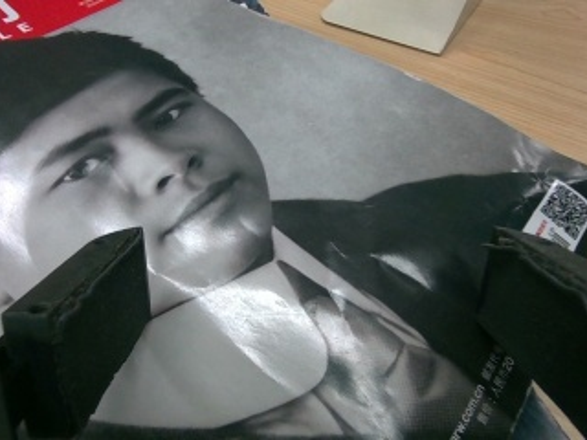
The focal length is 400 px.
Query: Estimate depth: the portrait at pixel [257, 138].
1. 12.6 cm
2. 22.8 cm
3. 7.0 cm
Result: 1.
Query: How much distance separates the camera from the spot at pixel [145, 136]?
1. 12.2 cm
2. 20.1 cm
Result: 1.
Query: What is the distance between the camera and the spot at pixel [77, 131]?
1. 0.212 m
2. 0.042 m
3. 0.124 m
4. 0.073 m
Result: 3.
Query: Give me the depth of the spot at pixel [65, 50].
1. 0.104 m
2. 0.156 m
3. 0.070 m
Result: 2.
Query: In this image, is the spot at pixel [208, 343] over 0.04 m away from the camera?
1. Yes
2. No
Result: 1.
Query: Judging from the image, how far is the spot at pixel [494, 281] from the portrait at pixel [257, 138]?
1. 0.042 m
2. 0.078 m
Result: 2.
